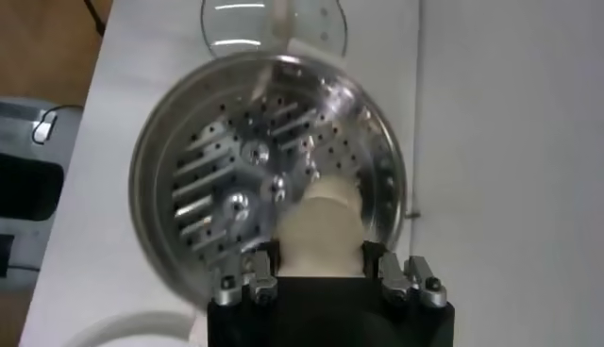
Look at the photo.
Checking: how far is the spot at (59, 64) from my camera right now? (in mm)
1187 mm
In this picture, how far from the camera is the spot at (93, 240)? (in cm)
47.1 cm
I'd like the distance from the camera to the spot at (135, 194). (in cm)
30.8 cm
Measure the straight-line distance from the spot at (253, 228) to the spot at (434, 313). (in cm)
27.1 cm
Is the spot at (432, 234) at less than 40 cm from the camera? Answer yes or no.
No
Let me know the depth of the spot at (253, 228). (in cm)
38.3 cm
